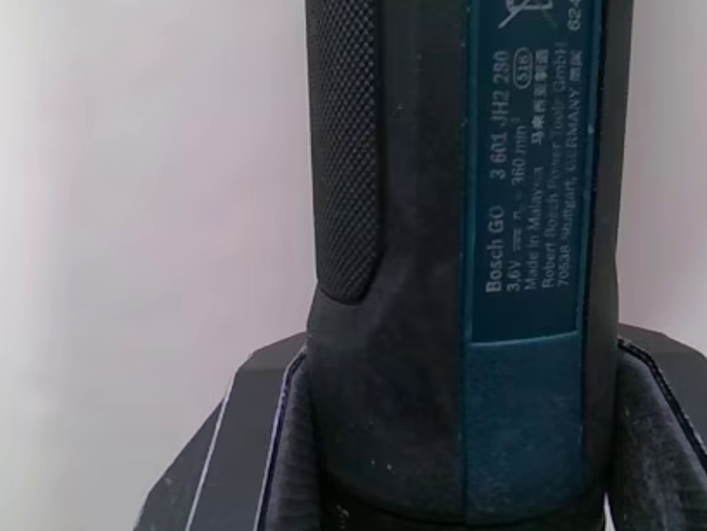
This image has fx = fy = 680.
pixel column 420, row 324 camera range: 0.066 m.
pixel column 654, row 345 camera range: 0.077 m.
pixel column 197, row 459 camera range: 0.067 m.
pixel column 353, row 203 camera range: 0.067 m.
